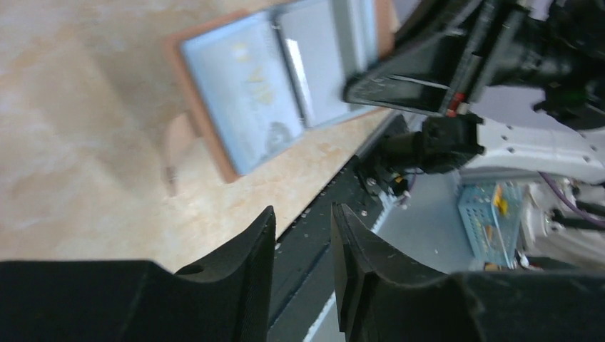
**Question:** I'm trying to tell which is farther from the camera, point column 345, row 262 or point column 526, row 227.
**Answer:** point column 526, row 227

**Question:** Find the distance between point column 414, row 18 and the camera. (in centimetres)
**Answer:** about 23.5 centimeters

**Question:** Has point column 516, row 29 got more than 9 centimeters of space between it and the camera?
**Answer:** yes

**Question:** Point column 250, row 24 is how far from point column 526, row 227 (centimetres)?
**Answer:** about 145.6 centimeters

